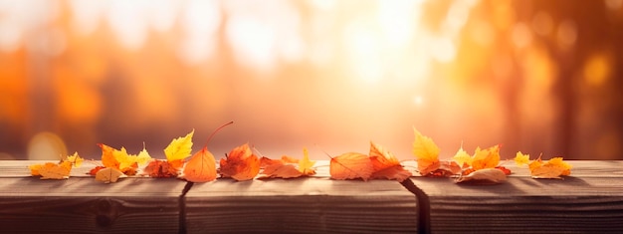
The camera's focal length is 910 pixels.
The estimated depth of the maple leaf at (x=202, y=162) from the camera is 1.27 m.
The spot at (x=387, y=170) and the maple leaf at (x=202, y=162) sit about 0.26 m from each other.
Between the dried leaf at (x=122, y=158) and the yellow leaf at (x=425, y=153), the distance is 0.44 m.
Comparing the spot at (x=377, y=201) and the dried leaf at (x=122, y=158), the more distant object is the dried leaf at (x=122, y=158).
The distance from the camera to the yellow leaf at (x=425, y=153) is 1.31 m.
The distance between the lens and the spot at (x=48, y=172) is 1.28 m.
The spot at (x=48, y=172) lies at a distance from the spot at (x=206, y=178) of about 0.23 m.
From the viewpoint of this photo, the spot at (x=387, y=170) is 1.28 m away.
